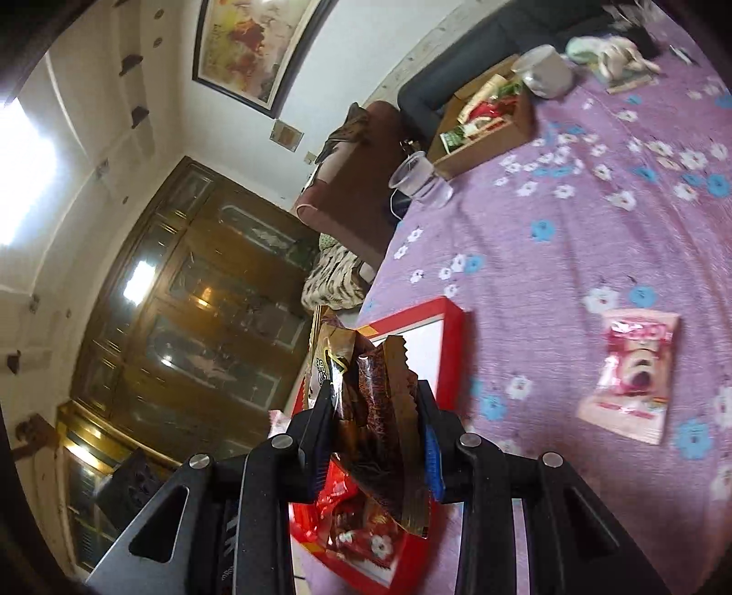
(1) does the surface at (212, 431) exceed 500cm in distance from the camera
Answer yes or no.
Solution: No.
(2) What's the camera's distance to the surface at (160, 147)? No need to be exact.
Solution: Approx. 205cm.
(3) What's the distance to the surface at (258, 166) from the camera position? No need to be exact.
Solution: Approx. 257cm.
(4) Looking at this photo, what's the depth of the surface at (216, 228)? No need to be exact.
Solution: Approx. 273cm.
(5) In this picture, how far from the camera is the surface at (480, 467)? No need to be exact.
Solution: Approx. 7cm.
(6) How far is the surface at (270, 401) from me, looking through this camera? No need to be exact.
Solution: Approx. 293cm.
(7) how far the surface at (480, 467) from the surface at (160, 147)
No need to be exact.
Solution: Approx. 367cm.
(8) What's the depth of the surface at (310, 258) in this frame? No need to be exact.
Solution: Approx. 328cm.
